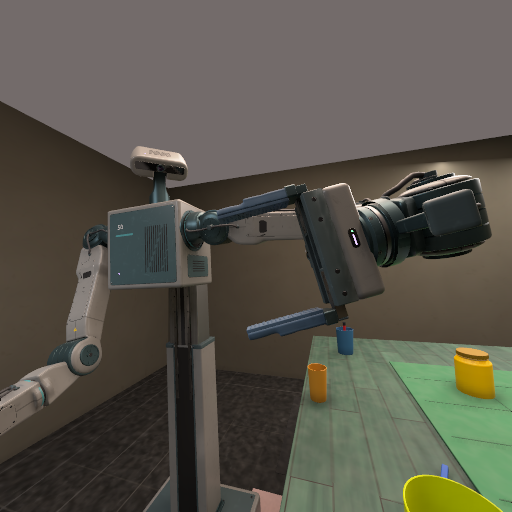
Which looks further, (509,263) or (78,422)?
(509,263)

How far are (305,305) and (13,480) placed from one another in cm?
245.2

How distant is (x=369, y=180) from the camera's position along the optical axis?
7.937 ft

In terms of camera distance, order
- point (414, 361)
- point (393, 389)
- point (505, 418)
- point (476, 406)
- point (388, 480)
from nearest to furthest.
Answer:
1. point (388, 480)
2. point (505, 418)
3. point (476, 406)
4. point (393, 389)
5. point (414, 361)

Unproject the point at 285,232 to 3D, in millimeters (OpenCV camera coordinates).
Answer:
(81, -64, 621)

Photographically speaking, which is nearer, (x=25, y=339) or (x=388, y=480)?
(x=388, y=480)

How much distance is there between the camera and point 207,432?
2.801 ft

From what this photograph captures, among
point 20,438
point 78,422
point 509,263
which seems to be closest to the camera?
point 20,438

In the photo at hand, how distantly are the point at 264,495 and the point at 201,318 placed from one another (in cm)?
109.9

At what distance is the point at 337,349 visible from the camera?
130.4 centimetres

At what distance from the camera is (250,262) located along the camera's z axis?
108.70 inches

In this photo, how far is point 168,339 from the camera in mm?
3040

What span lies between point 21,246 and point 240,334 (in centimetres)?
212.7

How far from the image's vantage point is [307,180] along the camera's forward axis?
8.577ft

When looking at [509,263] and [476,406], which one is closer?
[476,406]

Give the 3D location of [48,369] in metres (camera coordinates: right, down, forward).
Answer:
(-0.502, 0.275, 0.547)

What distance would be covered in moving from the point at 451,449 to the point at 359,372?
452mm

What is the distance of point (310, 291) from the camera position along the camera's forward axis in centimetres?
253.2

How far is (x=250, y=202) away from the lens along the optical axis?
0.229m

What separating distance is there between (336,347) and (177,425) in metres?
0.915

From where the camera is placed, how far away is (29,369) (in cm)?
162.5

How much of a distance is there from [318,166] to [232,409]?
2.612m

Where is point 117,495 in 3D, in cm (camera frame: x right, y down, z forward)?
(-75.6, 130.7, 123.4)
